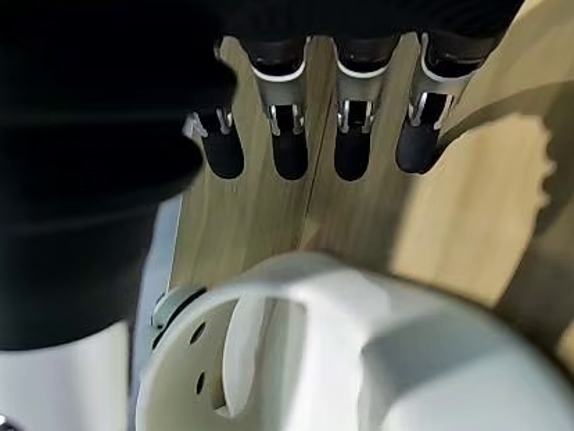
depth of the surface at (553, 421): 0.101 meters
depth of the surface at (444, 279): 0.173 meters
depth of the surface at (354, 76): 0.123 meters
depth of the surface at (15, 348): 0.064 meters
